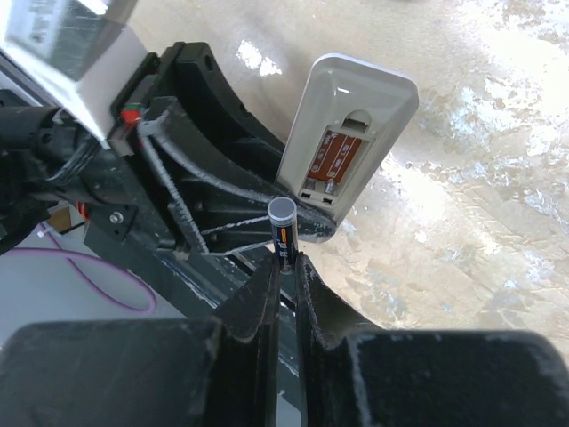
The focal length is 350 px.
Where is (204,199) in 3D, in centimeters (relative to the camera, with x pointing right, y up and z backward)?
(-4.8, 1.1, -19.2)

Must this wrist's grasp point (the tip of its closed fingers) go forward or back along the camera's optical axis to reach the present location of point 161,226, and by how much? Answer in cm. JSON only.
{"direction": "forward", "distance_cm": 4.2}

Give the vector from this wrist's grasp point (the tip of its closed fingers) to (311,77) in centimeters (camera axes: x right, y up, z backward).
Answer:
(1.0, 7.6, 0.5)

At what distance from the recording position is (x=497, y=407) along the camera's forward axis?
29 millimetres

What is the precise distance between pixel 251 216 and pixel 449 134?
0.504 feet

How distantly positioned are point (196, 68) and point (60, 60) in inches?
2.39

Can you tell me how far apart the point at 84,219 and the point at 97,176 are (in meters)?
0.27

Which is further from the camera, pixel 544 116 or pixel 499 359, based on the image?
pixel 544 116

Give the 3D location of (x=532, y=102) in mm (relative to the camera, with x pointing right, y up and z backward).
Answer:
(154, 74, -221)

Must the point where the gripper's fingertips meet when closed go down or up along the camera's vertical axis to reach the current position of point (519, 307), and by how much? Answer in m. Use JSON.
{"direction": "down", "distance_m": 0.053}

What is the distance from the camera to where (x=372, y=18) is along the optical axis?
9.20 inches

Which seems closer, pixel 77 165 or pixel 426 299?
pixel 77 165

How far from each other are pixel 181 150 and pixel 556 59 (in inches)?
8.87

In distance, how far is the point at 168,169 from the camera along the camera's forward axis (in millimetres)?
158

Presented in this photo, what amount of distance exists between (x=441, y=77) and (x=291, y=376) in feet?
1.08

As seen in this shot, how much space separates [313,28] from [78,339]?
26.4 centimetres

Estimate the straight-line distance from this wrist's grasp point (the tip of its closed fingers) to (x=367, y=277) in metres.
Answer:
0.18

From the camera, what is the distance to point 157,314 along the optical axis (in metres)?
0.43

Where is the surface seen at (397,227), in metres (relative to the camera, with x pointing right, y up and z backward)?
(0.087, -0.007, -0.285)

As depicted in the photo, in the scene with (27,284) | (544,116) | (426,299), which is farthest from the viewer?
(27,284)

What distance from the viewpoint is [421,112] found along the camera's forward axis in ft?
0.81

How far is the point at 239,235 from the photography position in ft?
0.70

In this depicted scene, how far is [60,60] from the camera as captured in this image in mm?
122

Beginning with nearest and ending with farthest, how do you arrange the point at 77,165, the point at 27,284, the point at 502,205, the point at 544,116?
1. the point at 77,165
2. the point at 544,116
3. the point at 502,205
4. the point at 27,284

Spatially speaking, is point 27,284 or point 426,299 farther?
point 27,284

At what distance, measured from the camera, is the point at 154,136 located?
141 mm

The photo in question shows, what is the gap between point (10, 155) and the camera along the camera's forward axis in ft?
0.56
